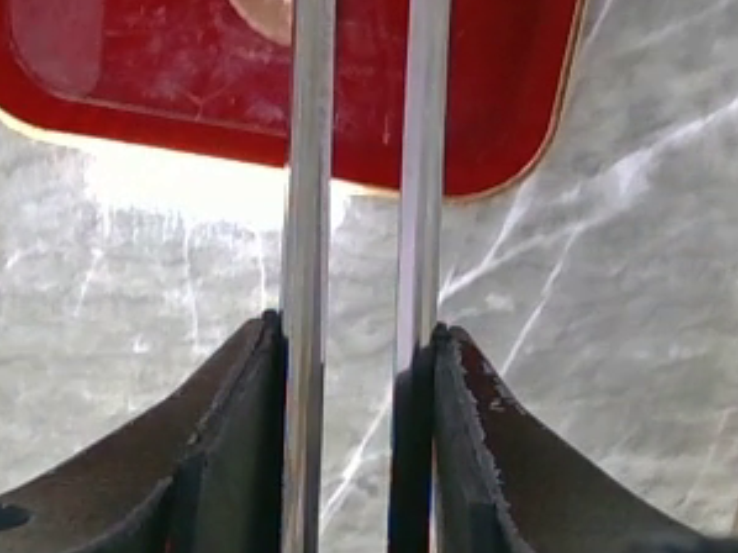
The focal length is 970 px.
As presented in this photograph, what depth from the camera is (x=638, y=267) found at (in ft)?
0.967

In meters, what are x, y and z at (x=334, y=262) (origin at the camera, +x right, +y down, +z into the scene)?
(-0.010, -0.004, 0.300)

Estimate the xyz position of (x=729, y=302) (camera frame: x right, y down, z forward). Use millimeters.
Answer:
(112, 8, 297)

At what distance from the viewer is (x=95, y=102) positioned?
28.2 cm

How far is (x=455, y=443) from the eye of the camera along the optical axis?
0.330ft

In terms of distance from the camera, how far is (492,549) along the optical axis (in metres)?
0.067

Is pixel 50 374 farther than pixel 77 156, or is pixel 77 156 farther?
pixel 50 374

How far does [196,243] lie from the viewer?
0.987ft

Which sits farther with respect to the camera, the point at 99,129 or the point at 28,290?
the point at 28,290

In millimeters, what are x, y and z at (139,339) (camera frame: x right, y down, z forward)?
(-73, 20, 314)

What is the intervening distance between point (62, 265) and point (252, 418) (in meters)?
0.211

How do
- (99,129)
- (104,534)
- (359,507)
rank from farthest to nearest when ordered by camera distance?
(359,507) > (99,129) > (104,534)

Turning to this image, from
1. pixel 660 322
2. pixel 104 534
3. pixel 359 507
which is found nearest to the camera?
pixel 104 534

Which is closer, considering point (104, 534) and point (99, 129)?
point (104, 534)

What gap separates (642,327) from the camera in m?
0.302

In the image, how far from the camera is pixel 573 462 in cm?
9.2

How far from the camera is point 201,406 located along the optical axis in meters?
0.106

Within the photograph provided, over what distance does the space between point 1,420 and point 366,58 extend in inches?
6.83

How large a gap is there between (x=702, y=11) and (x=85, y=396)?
22.6cm

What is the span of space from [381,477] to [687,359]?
10.8cm

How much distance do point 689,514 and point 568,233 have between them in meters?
0.110

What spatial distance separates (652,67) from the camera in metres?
0.272

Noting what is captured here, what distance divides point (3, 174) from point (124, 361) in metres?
0.070
